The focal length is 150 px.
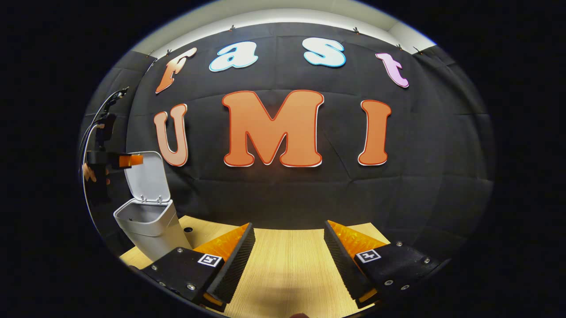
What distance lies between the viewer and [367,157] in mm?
498

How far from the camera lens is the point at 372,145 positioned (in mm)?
483

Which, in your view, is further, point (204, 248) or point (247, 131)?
point (247, 131)

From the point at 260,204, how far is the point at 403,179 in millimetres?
723

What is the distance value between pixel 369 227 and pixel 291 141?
65.1cm

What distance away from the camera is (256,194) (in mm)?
567

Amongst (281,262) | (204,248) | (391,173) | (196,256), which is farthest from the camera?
(391,173)

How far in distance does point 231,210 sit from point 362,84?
0.861 m

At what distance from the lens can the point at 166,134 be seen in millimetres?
502

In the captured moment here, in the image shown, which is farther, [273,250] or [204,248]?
[273,250]

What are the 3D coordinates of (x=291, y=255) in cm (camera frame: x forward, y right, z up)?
(45.4, 3.2, -42.2)

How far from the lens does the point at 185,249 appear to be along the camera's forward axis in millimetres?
65

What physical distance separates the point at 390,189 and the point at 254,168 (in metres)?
0.654

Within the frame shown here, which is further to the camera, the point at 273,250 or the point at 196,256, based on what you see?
the point at 273,250

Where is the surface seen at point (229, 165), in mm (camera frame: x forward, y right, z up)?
(530, -214, -11)

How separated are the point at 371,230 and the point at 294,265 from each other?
44.6 cm

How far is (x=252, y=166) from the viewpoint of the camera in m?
0.528

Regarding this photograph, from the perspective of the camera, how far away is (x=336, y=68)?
41.3cm

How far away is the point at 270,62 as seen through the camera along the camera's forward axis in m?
0.428

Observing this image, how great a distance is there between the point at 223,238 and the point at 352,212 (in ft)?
2.123

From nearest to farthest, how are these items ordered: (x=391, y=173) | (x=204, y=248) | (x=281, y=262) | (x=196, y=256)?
(x=196, y=256) → (x=204, y=248) → (x=281, y=262) → (x=391, y=173)

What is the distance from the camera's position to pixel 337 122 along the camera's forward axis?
46.8 cm

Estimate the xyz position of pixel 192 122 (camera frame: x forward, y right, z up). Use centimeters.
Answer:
(49.2, -39.2, 19.8)
